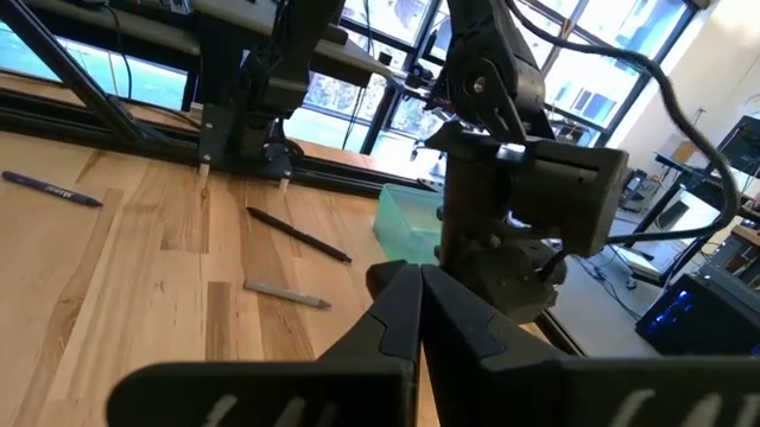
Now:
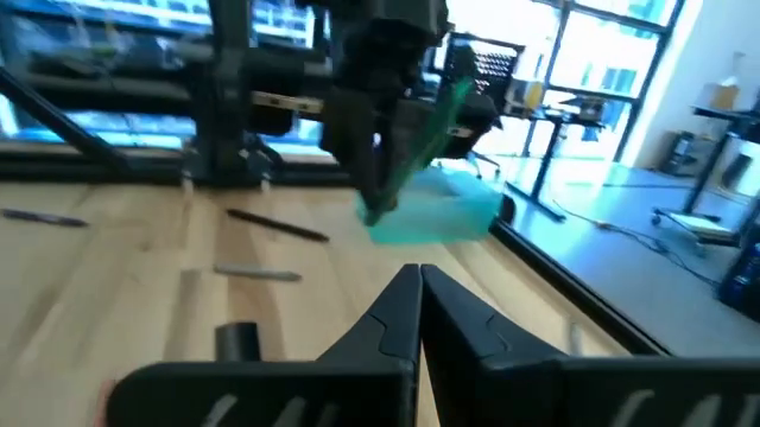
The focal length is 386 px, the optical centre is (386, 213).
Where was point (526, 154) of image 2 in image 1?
hidden
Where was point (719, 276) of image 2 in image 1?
[641, 310]
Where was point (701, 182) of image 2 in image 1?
[647, 222]
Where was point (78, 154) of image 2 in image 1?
[82, 107]
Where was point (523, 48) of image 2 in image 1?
hidden
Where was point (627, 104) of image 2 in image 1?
[598, 133]
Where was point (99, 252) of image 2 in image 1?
[118, 245]
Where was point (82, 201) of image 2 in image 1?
[87, 170]
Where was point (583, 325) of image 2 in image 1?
hidden
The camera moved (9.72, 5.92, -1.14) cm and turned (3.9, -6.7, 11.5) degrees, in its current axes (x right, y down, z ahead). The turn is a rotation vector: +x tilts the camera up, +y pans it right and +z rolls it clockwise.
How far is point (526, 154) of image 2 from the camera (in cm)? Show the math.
Match in image 1: hidden, so can't triangulate
Estimated depth ≈ 416.6 cm
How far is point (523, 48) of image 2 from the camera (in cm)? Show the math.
Match in image 1: hidden, so can't triangulate
Estimated depth ≈ 225.7 cm
